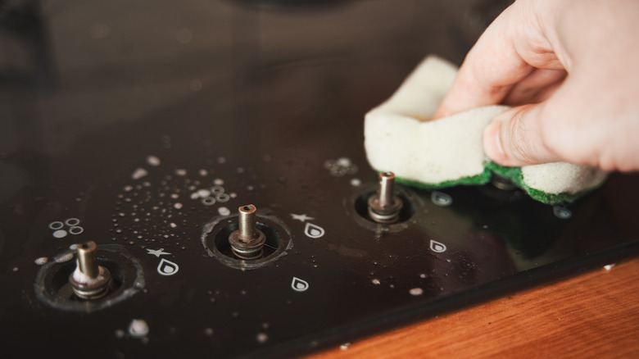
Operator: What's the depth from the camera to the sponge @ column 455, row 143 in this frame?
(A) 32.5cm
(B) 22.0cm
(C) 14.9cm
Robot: (A)
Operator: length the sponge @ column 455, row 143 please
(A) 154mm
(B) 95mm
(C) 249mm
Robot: (B)
